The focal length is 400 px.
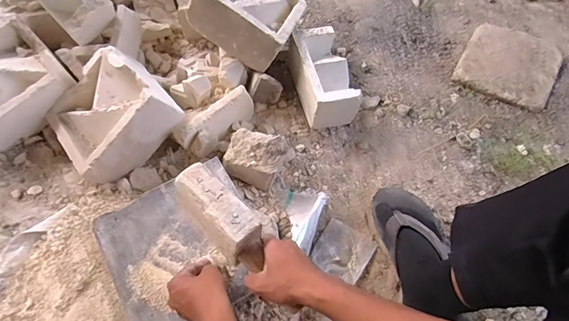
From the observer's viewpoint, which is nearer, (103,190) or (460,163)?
(103,190)

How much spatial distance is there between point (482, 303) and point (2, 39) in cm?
99.4

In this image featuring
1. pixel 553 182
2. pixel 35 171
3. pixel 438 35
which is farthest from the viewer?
pixel 438 35

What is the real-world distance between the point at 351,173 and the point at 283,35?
322 millimetres

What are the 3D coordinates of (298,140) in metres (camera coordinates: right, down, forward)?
(0.030, -0.045, 0.868)

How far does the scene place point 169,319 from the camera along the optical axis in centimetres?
60.5

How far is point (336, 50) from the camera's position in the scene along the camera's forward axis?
97.0 centimetres

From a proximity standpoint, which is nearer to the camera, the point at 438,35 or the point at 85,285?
the point at 85,285

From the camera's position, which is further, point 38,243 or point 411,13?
point 411,13

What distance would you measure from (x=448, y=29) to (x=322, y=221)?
63.4 centimetres

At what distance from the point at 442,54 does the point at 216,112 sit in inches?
22.71

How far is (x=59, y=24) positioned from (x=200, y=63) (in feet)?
1.026

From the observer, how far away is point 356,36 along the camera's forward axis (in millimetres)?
988

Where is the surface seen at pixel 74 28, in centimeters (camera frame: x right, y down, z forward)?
(-42.3, -26.7, 79.9)

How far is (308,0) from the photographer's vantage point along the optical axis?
3.439ft

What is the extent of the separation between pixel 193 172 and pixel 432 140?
0.539 metres

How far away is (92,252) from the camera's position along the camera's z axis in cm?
66.9

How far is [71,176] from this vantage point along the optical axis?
78.1 cm

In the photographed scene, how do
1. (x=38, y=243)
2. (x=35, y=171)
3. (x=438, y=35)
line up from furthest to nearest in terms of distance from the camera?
(x=438, y=35)
(x=35, y=171)
(x=38, y=243)

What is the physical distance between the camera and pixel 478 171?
32.44 inches

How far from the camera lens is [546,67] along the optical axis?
0.884m

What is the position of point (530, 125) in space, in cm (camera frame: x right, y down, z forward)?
(52.8, -7.4, 85.0)

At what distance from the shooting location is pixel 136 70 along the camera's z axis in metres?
0.758
